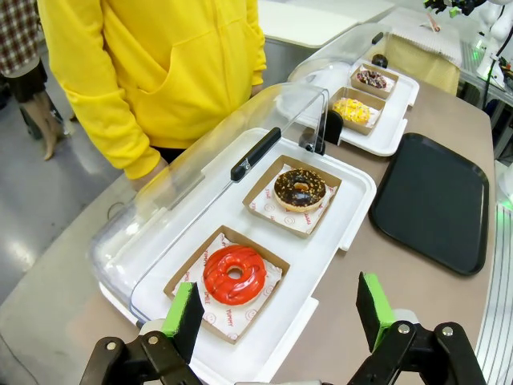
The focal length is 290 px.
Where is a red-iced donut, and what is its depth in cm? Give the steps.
Pixel: (230, 290)
Endpoints: (203, 275), (265, 275)
Size in the image = 265 - 203 = 62 px
Actual size ≈ 9.0 cm
Depth = focal length * actual size / size in the image = 290 * 9.0 / 62 = 42.1 cm
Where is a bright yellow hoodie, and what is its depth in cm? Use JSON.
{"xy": [152, 72], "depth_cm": 47.5}
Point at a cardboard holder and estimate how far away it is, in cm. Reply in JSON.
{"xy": [332, 180], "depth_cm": 53.9}
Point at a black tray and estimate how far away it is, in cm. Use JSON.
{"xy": [430, 204], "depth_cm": 52.8}
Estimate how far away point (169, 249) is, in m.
0.452
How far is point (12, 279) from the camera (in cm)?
134.0
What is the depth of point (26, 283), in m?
1.250
